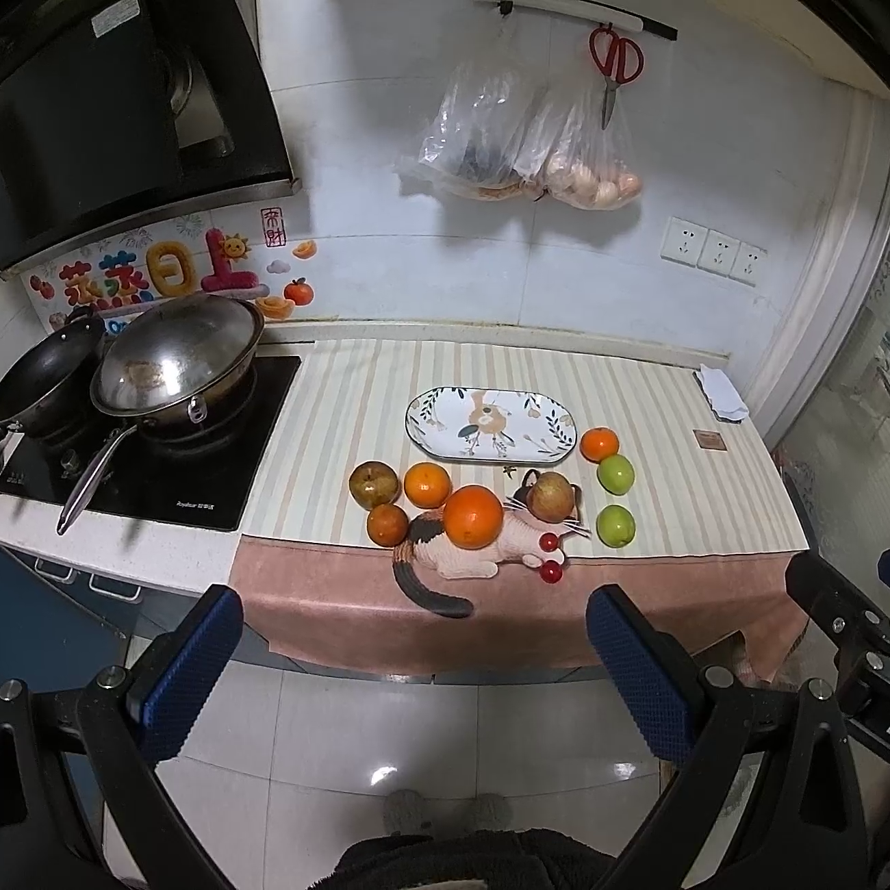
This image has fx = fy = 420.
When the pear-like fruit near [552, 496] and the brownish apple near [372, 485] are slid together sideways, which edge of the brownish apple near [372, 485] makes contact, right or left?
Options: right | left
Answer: right
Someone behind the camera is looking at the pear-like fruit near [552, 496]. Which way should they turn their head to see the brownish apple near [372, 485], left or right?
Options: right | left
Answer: left
